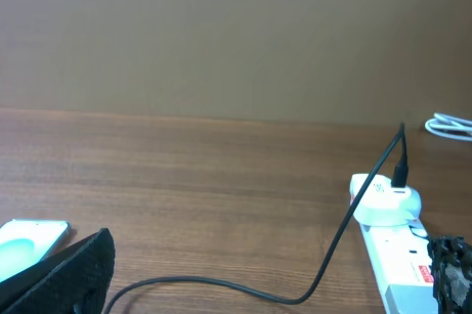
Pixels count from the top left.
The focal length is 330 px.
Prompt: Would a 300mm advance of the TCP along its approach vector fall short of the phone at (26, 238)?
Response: No

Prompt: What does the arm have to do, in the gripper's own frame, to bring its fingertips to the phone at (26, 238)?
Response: Left 245mm, down 162mm and forward 175mm

